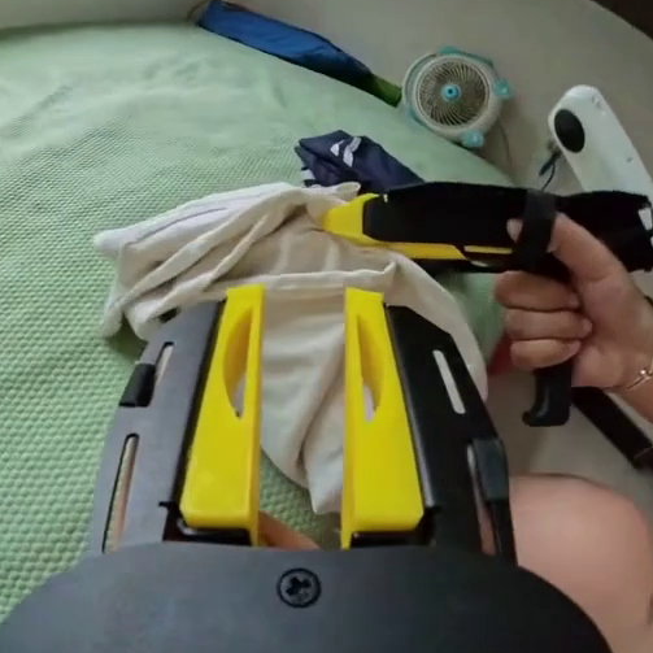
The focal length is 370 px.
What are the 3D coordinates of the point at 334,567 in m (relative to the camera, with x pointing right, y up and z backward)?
(0.002, -0.038, -0.051)

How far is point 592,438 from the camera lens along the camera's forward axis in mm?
1392

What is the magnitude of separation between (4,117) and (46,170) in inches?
9.68

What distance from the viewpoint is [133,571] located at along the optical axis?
46 millimetres

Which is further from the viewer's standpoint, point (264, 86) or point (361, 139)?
point (264, 86)

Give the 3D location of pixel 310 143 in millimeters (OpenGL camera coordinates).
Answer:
(-24, 310, -572)

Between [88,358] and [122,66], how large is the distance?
0.866 meters

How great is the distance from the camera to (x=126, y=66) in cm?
69.7

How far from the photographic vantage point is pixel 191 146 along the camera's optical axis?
1.667 ft

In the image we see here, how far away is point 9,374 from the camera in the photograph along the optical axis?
0.232 meters

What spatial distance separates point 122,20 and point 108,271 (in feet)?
5.164

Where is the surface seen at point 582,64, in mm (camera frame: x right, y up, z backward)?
(843, 828, -821)

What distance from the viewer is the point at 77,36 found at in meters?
0.799

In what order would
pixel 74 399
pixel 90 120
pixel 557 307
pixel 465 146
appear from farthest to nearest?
pixel 465 146
pixel 90 120
pixel 74 399
pixel 557 307

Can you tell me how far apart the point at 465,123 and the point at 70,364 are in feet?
3.917

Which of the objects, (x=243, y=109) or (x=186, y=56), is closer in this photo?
(x=243, y=109)

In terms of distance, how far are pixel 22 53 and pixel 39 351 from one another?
3.526ft

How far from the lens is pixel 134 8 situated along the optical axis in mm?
1059

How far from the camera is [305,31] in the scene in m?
1.119

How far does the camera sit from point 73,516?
0.196 m

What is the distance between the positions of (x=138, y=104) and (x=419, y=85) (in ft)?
2.916

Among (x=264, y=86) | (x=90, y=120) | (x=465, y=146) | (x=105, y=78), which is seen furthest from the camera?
(x=465, y=146)

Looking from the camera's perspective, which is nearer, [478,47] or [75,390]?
[75,390]
